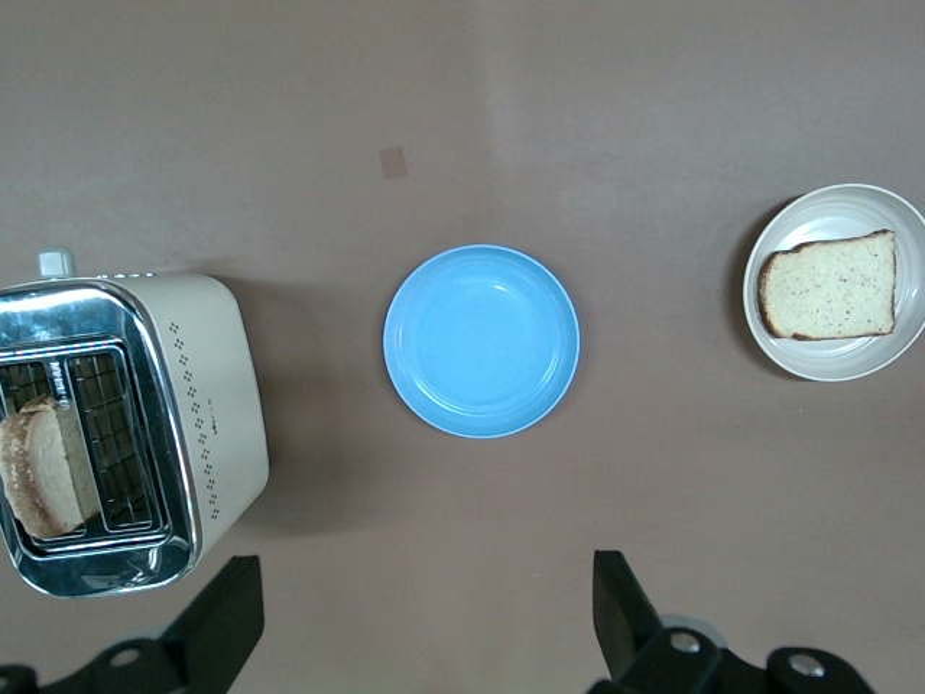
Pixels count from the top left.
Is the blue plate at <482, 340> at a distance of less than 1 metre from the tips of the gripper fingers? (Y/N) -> Y.
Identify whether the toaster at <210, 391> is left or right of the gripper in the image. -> Left.
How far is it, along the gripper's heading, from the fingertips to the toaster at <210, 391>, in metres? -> 0.317 metres.
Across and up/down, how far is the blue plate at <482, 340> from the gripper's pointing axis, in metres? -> 0.025 metres to the right; 0.038 metres up.
